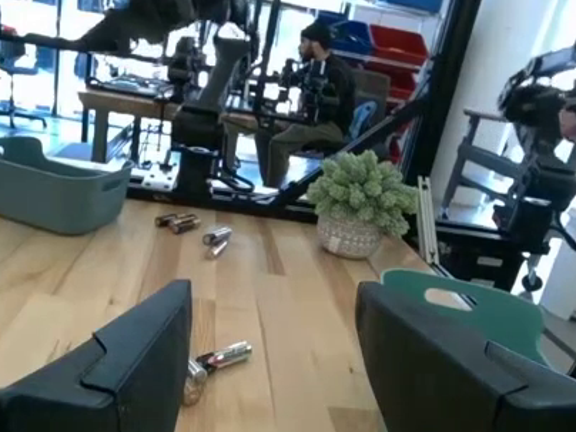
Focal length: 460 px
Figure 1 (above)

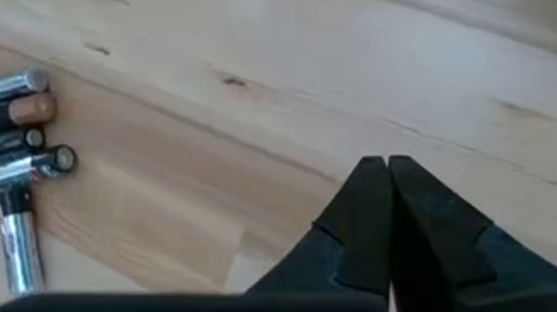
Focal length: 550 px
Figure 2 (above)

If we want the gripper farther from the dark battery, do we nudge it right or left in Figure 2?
Right.
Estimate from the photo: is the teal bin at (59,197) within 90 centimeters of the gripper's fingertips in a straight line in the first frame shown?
Yes.
